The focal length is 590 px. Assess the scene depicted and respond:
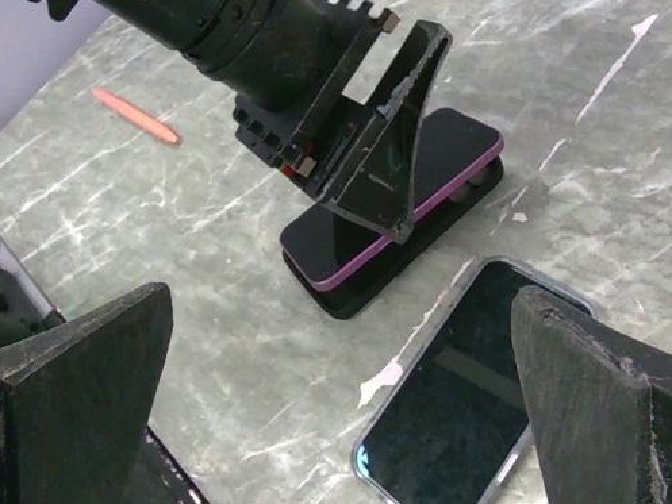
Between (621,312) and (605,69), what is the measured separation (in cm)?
17.1

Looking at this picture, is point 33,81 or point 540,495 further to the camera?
point 33,81

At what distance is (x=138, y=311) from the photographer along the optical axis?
0.427 ft

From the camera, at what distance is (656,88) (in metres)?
0.36

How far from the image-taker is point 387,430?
332mm

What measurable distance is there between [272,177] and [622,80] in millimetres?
258

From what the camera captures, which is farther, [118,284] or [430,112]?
[118,284]

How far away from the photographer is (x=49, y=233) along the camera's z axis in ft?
1.73

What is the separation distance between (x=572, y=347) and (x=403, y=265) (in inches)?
10.63

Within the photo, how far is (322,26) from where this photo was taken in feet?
0.89

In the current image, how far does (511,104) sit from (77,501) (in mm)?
367

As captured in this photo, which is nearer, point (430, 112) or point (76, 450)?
point (76, 450)

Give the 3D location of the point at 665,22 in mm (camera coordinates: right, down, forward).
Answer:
(224, -156, 378)

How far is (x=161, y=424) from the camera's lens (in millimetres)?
402

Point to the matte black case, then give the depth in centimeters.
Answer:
(381,274), 37.2 centimeters

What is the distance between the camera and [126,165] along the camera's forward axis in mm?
525

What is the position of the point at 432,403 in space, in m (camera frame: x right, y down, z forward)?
(0.054, 0.084, 0.329)

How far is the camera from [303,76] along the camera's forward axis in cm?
27.3
